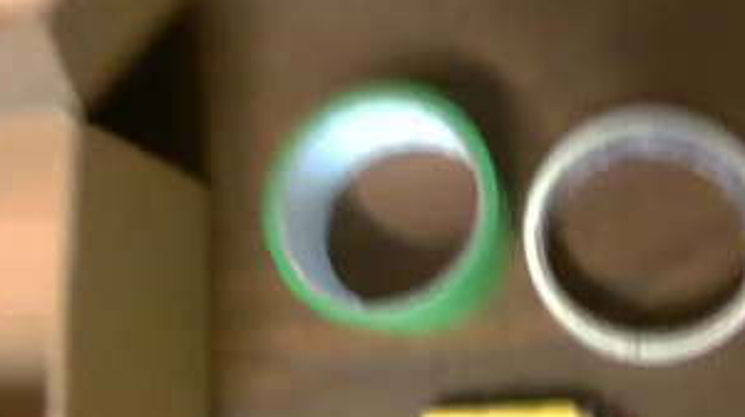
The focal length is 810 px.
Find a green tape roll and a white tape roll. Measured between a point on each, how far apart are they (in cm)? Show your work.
Green tape roll: at (391, 120), depth ≈ 31.1 cm
White tape roll: at (639, 132), depth ≈ 31.4 cm
Offset across the image ≈ 9.7 cm
Depth offset = 31.4 − 31.1 = 0.3 cm
Straight-line distance = √(offset across the image² + depth offset²) = √(9.7² + 0.3²) = 9.7 cm
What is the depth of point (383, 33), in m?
0.351
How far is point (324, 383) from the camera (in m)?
0.330
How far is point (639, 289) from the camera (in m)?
0.305
